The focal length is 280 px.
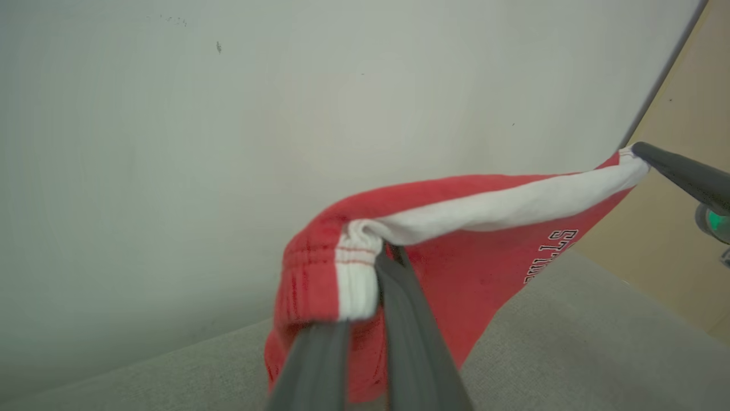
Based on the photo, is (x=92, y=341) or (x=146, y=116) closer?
(x=146, y=116)

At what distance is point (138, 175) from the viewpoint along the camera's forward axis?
258mm

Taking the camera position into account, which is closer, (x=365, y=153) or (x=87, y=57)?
(x=87, y=57)

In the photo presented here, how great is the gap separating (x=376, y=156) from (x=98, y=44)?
0.330m

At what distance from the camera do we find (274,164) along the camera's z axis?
340 mm

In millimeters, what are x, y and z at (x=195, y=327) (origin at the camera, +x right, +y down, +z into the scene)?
(-231, 179, 376)

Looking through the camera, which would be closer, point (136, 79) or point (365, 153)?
point (136, 79)

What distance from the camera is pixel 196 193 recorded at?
11.75 inches

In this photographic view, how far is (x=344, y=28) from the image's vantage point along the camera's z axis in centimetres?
31.8

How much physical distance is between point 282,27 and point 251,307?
383 mm

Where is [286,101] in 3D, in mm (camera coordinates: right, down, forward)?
(-87, -106, 314)

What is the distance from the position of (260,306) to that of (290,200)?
189mm

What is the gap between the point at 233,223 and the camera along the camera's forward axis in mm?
342

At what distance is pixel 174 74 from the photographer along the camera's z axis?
241mm

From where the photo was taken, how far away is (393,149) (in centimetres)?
45.8

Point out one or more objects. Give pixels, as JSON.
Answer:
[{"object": "red garment", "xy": [456, 274]}]

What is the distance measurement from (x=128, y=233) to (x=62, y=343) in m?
0.146

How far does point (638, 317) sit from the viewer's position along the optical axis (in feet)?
1.419
